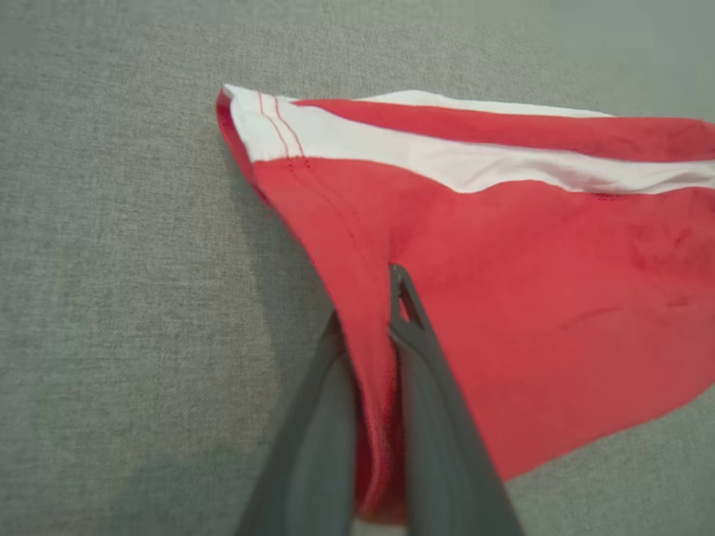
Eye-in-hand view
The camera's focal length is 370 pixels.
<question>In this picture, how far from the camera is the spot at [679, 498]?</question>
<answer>Roughly 0.172 m.</answer>
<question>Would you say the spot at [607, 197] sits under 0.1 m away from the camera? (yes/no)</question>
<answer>no</answer>
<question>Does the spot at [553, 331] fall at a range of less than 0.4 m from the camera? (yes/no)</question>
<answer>yes</answer>
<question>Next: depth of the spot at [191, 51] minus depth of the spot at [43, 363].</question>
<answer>That's about 0.053 m.</answer>
